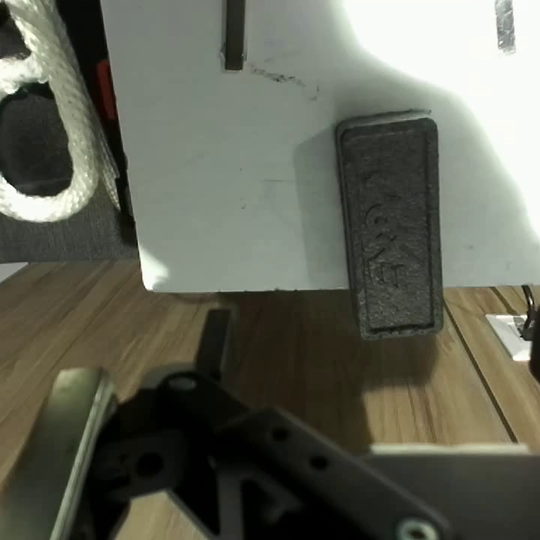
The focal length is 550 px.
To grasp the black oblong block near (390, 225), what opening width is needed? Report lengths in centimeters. 5.3 cm
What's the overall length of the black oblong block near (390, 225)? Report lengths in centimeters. 12.9 cm
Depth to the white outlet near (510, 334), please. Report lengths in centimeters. 85.3 cm
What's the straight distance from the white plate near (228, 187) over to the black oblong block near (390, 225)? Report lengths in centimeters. 9.8 cm
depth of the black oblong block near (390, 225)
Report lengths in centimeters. 30.4 cm
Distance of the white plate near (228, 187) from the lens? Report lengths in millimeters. 326 mm
